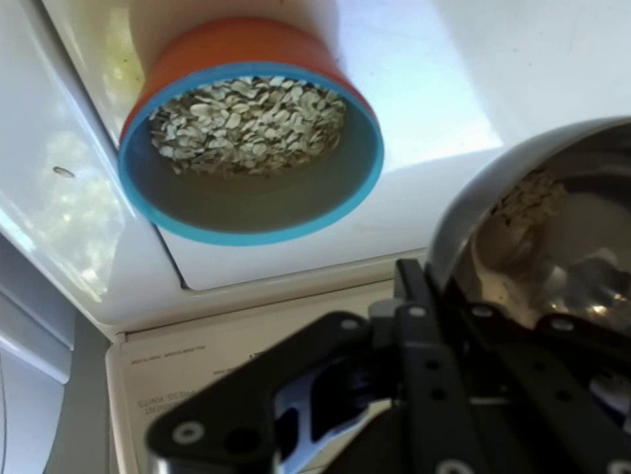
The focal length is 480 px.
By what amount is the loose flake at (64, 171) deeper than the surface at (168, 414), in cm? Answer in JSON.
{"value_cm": 18}

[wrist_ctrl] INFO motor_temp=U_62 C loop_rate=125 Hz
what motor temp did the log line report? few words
U_62 C

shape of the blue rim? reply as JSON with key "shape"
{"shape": "round"}

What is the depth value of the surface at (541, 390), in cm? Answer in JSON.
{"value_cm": 9}

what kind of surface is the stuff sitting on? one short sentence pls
It's sitting on a shiny white surface.

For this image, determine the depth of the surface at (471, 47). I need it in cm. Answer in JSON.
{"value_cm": 26}

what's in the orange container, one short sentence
Pale, oat-like flakes are in the orange container.

